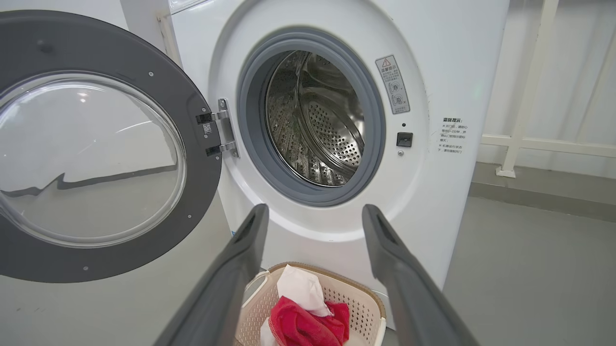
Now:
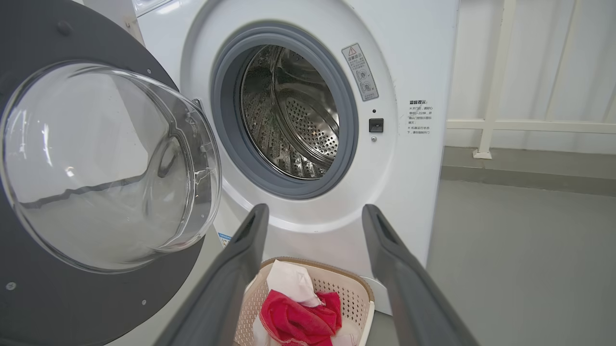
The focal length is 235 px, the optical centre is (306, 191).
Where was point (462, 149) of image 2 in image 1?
[485, 165]
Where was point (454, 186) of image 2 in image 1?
[476, 205]
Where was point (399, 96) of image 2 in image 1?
[432, 112]
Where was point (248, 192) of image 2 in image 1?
[264, 194]
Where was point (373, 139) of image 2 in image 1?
[400, 153]
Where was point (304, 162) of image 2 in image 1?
[322, 167]
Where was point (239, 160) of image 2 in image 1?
[259, 162]
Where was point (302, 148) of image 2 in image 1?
[321, 153]
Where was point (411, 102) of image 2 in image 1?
[444, 119]
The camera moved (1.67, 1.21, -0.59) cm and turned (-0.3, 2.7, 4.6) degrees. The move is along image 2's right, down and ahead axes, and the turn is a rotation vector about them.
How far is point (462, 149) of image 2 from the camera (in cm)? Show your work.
In image 1: (485, 165)
Lens distortion: small
With the camera's turn undone = (485, 165) rotated by (0.3, -2.7, -4.6) degrees = (466, 151)
Disparity in x = 466 - 462 = 4 px, too small to triangulate
Depth by eye ~ 124.6 cm
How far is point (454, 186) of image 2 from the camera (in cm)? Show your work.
In image 1: (476, 205)
Lens distortion: small
With the camera's turn undone = (476, 205) rotated by (0.3, -2.7, -4.6) degrees = (460, 191)
Disparity in x = 460 - 454 = 6 px, too small to triangulate
Depth by eye ~ 110.8 cm
